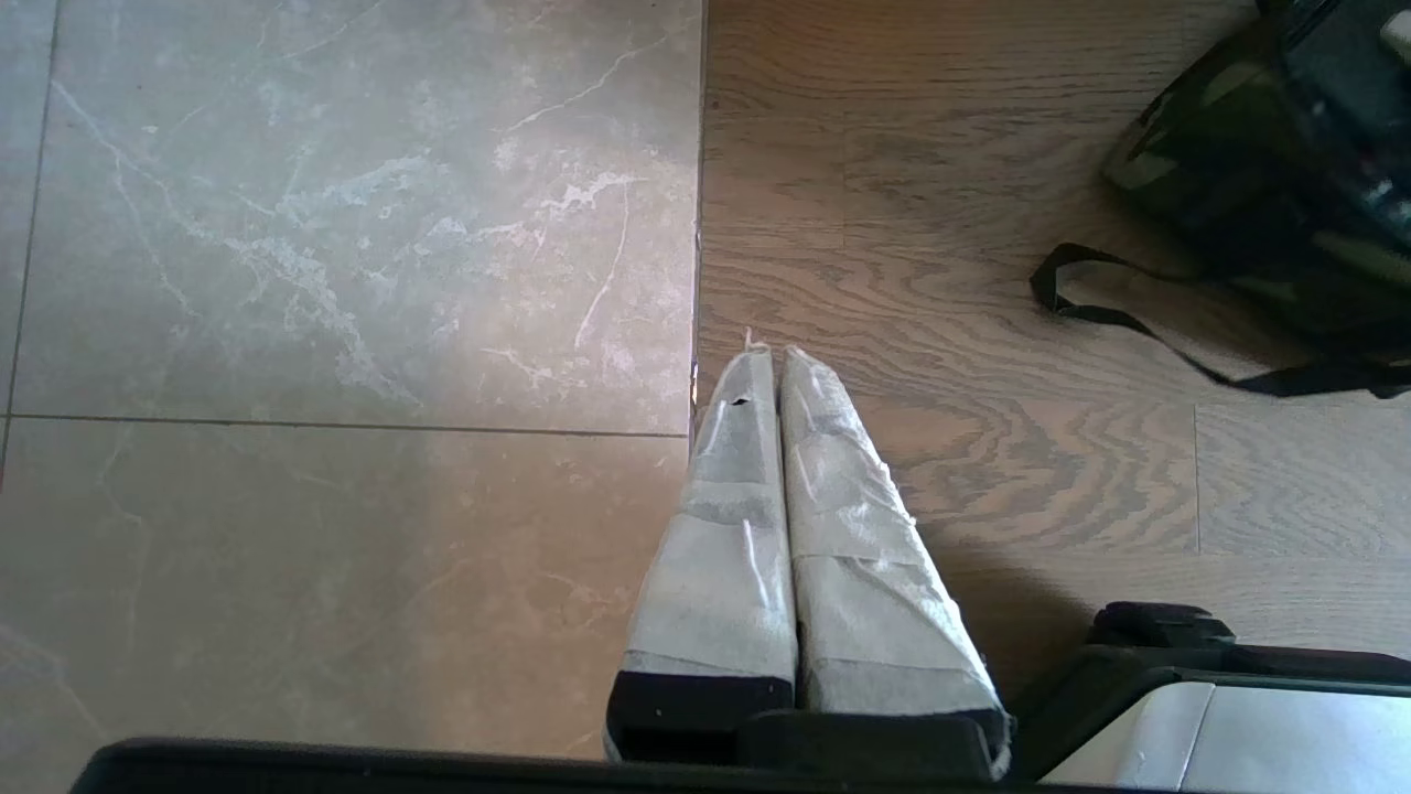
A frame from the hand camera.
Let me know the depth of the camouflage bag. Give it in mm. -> 527 mm
